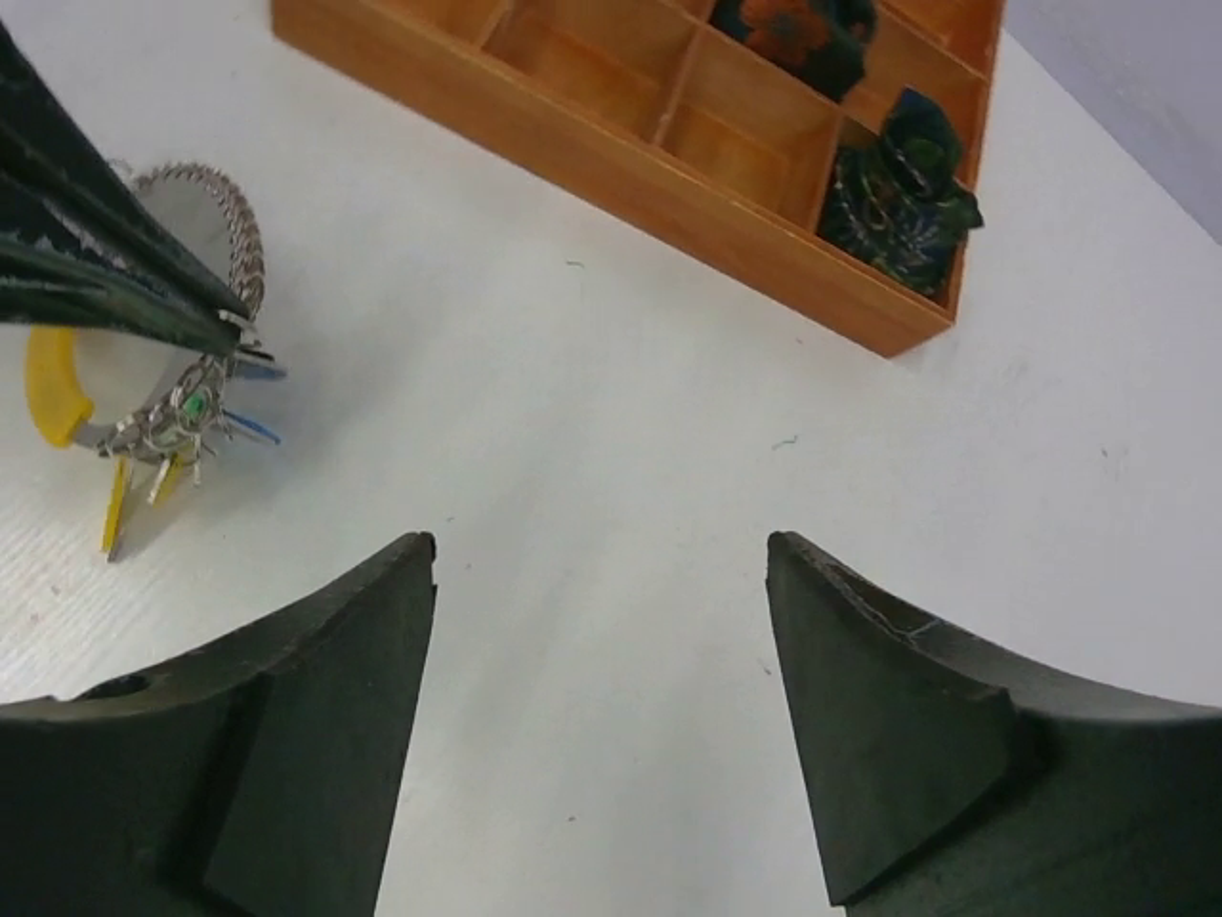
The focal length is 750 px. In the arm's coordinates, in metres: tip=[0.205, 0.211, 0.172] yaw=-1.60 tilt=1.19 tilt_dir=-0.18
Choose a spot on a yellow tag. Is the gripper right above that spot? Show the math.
Yellow tag: pixel (58, 392)
Going straight down, the gripper lands at: (461, 606)
Error right in the image ≈ -0.143 m
Error up in the image ≈ 0.066 m
Image right, in the arm's axes = (cos(yaw), sin(yaw)) = (cos(-1.60), sin(-1.60)) = (-0.029, -1.000)
Image up, in the arm's axes = (-sin(yaw), cos(yaw)) = (1.000, -0.029)
Move = error right * image right + error up * image up = -0.143 * (-0.029, -1.000) + 0.066 * (1.000, -0.029) = (0.070, 0.141) m
New position = tip + move = (0.205, 0.211) + (0.070, 0.141) = (0.275, 0.352) m
Distance to move = sqrt(0.070^2 + 0.141^2) = 0.157 m
Lined up (within 0.02 m)? 0.157 >= 0.02, so no
